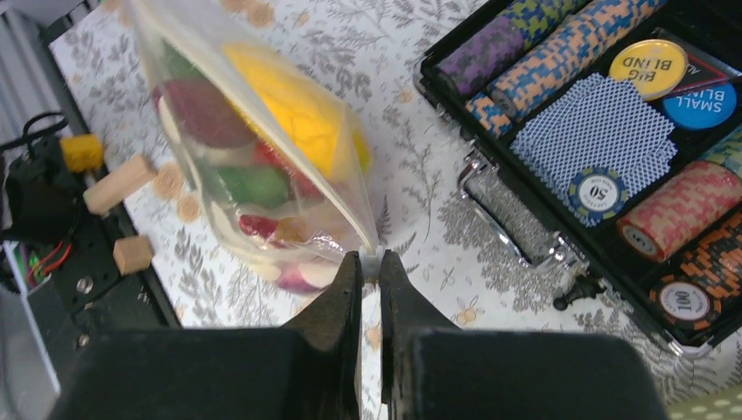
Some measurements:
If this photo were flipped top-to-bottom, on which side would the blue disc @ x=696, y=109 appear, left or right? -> right
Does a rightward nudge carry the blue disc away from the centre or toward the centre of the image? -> away from the centre
